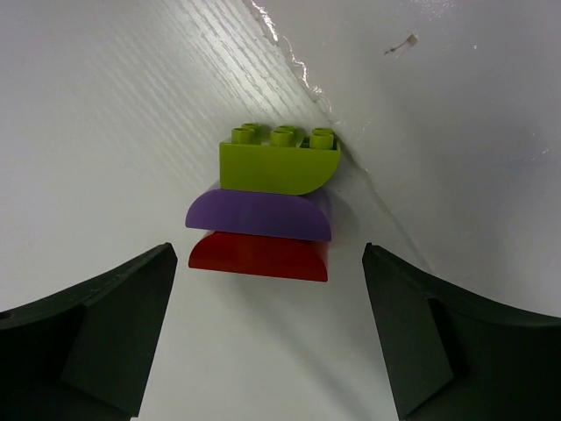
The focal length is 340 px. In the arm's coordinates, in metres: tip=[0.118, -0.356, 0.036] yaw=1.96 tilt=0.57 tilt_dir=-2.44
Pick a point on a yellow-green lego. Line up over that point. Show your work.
Yellow-green lego: at (283, 161)
Going straight down, the gripper lands at: (268, 253)
Error right in the image ≈ 0.007 m
Error up in the image ≈ 0.040 m
Image right, in the arm's axes = (cos(yaw), sin(yaw)) = (cos(1.96), sin(1.96)) = (-0.379, 0.925)
Image up, in the arm's axes = (-sin(yaw), cos(yaw)) = (-0.925, -0.379)
Move = error right × image right + error up × image up = 0.007 × (-0.379, 0.925) + 0.040 × (-0.925, -0.379) = (-0.040, -0.009) m
Target = tip + move = (0.118, -0.356) + (-0.040, -0.009) = (0.078, -0.365) m
Length of the move = √((-0.040)² + (-0.009)²) = 0.041 m
Already lined up (within 0.02 m)? 0.041 ≥ 0.02, so no
